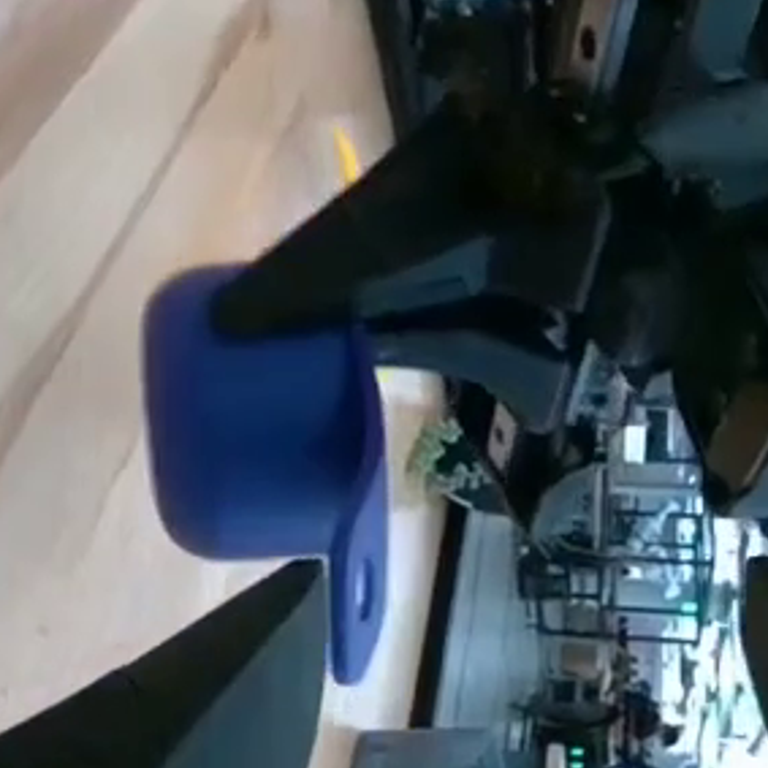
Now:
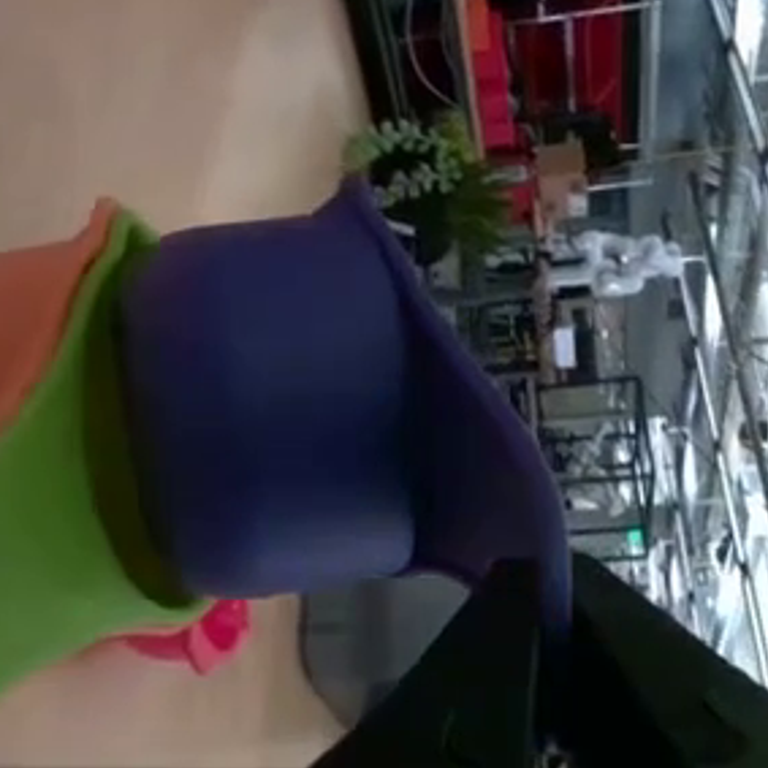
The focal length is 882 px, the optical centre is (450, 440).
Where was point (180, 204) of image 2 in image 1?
hidden
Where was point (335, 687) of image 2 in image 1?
out of view
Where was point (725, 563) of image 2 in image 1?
out of view
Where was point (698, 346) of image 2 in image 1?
out of view
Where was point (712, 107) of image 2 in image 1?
out of view
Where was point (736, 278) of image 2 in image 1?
out of view
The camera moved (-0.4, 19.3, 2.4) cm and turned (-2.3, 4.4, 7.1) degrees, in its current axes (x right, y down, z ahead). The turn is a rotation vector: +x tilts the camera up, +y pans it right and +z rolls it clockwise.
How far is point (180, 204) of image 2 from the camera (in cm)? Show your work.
Match in image 1: hidden, so can't triangulate
Estimated depth ≈ 32.7 cm
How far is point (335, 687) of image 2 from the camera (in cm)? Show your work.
Match in image 1: out of view, so can't triangulate
Estimated depth ≈ 43.8 cm
